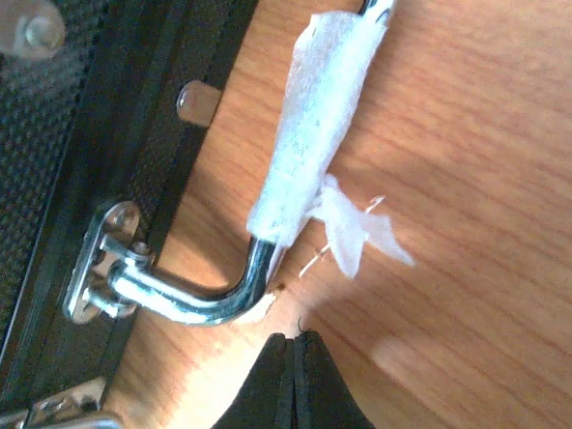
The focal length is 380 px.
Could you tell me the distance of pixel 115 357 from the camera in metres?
0.13

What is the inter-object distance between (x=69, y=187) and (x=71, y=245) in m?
0.01

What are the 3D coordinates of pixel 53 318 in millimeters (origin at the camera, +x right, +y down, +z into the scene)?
(-59, 27, 96)

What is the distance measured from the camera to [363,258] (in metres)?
0.09

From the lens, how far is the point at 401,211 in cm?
8.6

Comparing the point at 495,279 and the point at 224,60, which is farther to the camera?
the point at 224,60

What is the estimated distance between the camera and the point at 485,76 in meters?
0.08

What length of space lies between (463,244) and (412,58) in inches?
1.70

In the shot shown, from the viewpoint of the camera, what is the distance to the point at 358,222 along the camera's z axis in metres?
0.09

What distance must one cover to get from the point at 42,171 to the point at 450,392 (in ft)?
0.32

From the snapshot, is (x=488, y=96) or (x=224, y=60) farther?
(x=224, y=60)

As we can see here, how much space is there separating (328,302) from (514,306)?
1.59 inches

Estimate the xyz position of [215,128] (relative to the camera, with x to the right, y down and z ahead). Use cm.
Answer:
(-2.0, -2.5, 11.1)

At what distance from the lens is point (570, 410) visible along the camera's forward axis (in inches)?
2.79

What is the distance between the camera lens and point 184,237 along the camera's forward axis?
0.381ft

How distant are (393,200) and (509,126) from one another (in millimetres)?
28

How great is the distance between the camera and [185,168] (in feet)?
0.37

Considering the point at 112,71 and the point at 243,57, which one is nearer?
the point at 112,71

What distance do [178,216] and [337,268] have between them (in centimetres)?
5.3

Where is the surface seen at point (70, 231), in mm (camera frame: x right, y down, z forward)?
(-51, 4, 89)

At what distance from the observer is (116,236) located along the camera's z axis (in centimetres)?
9.5
